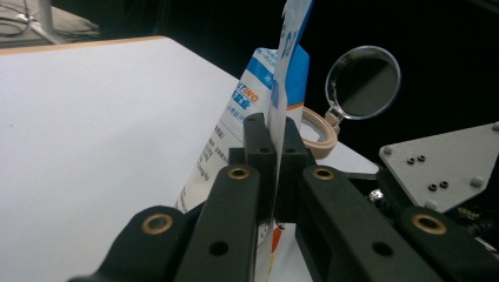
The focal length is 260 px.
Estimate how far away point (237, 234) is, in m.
0.055
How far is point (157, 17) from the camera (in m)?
1.415
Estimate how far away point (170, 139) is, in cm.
31.6
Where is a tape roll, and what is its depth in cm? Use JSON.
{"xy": [321, 147], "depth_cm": 24.7}
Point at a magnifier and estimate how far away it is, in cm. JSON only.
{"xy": [364, 78], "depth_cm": 28.5}
